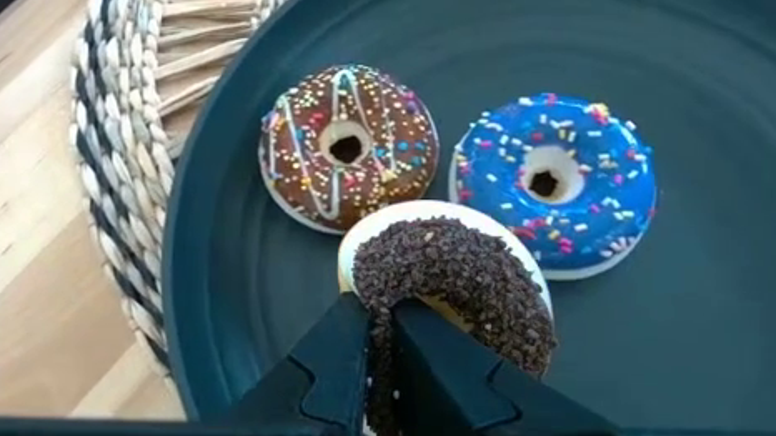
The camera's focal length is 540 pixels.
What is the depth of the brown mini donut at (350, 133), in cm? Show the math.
Real size ≈ 4.6 cm
Edge pixels: (266, 181), (425, 109)
Apparent size = sqrt((425 - 266)^2 + (181 - 109)^2) = 175 px
Depth = focal length * real size / apparent size = 540 * 4.6 / 175 = 14.2 cm
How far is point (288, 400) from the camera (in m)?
0.063
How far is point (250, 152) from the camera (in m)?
0.150
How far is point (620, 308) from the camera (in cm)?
13.6
